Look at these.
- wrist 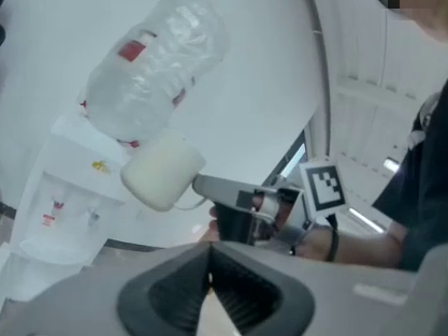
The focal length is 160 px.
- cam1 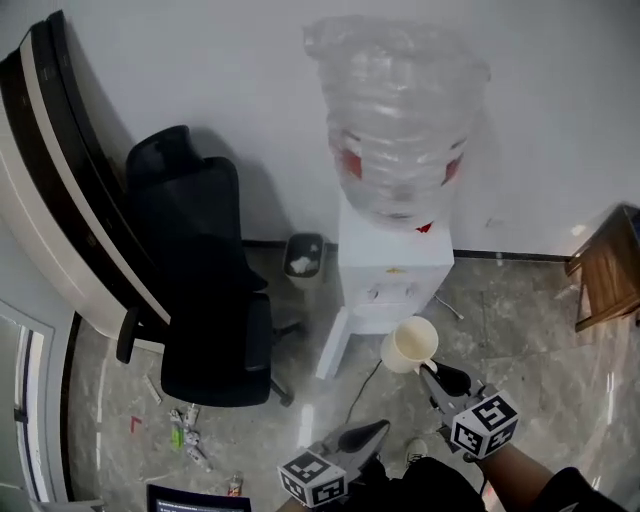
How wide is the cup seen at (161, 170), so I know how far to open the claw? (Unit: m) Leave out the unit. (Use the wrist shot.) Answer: 0.079
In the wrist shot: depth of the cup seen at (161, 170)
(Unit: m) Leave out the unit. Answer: 0.189
